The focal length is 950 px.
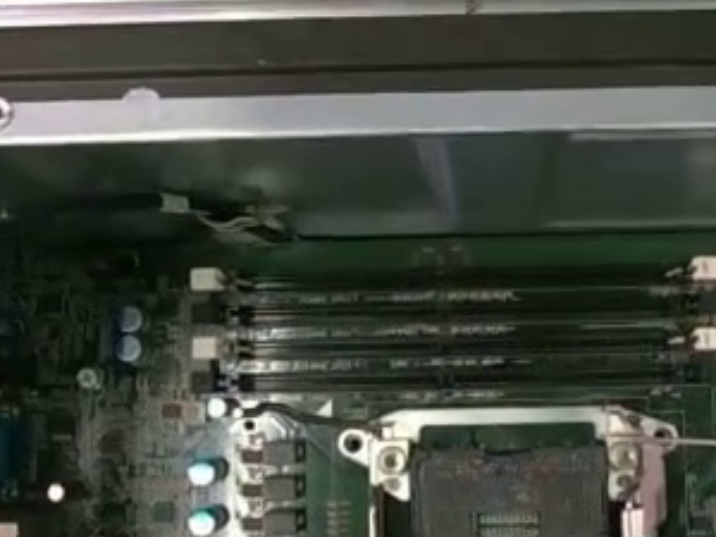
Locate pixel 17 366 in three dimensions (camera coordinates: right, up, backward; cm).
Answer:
(-10.1, -3.0, -29.8)

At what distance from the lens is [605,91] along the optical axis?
0.14 meters

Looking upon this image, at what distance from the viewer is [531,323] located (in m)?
0.29

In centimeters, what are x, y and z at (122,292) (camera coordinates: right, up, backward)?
(-7.2, -0.8, -30.6)

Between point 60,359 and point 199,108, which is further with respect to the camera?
point 60,359

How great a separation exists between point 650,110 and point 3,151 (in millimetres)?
104

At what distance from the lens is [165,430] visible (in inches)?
11.76

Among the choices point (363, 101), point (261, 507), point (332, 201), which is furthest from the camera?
point (261, 507)

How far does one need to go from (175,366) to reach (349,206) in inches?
3.01

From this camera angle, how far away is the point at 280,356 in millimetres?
295

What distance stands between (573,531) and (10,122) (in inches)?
7.64

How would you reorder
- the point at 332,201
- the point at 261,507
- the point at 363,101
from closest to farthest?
the point at 363,101 → the point at 332,201 → the point at 261,507

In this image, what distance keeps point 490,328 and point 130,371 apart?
11.2 centimetres

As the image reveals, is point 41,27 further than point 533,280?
No

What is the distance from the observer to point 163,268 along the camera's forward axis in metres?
0.31

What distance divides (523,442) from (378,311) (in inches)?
2.35

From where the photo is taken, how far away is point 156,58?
153 millimetres

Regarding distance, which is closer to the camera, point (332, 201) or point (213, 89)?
point (213, 89)

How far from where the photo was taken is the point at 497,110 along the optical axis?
0.14 m

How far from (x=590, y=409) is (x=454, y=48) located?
0.16 metres

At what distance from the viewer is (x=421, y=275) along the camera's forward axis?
0.959ft

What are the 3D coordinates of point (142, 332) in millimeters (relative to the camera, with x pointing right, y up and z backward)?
(-65, -20, -301)

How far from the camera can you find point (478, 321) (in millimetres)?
288
